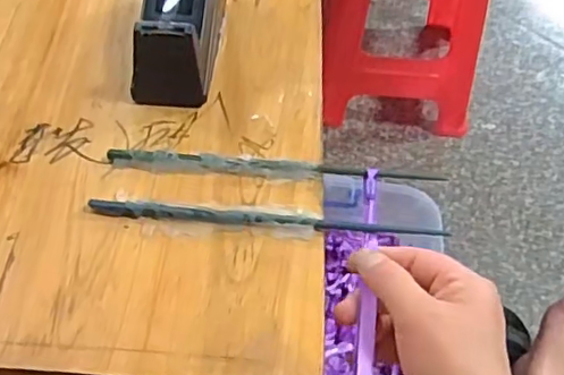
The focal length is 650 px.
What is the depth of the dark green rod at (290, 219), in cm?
42.9
